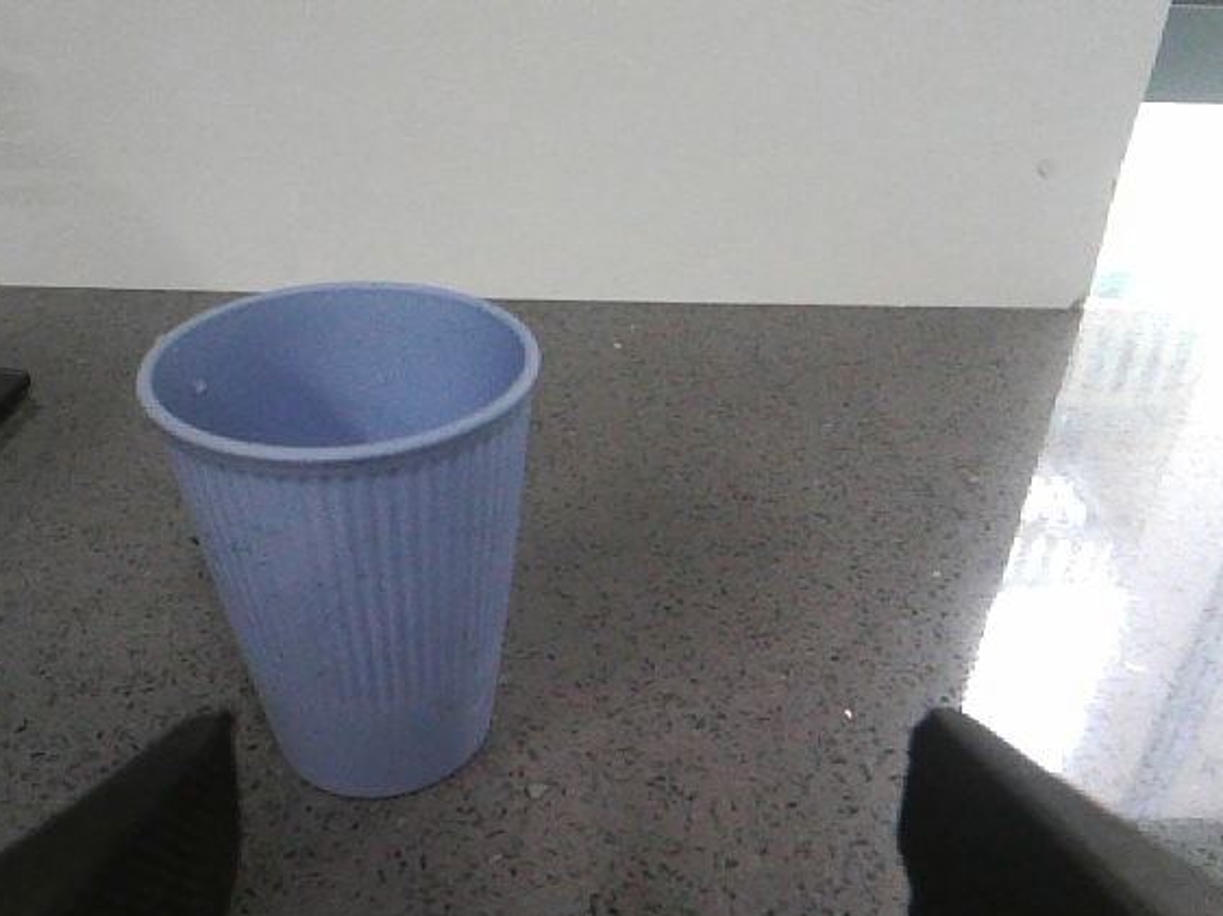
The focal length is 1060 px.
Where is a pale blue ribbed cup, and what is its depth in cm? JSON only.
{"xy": [344, 423], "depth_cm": 27.4}
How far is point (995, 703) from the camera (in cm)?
29.5
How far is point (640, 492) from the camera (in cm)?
38.0
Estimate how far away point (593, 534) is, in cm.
35.9
